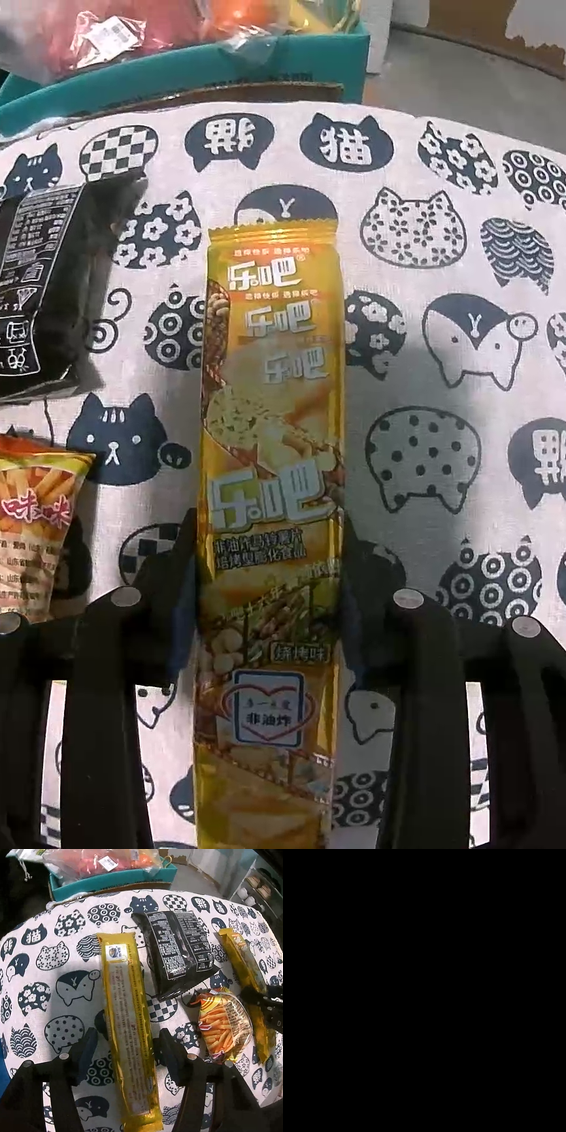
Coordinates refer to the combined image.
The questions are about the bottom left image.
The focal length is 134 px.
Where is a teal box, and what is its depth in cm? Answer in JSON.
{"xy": [110, 881], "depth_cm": 22.8}
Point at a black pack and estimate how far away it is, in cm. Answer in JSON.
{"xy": [178, 951], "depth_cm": 12.6}
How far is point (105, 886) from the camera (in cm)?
23.6
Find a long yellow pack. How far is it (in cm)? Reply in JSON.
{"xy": [128, 1019], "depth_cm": 11.2}
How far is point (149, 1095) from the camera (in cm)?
9.5
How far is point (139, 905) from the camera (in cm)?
14.9
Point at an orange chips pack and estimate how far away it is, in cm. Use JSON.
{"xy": [224, 1025], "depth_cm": 9.6}
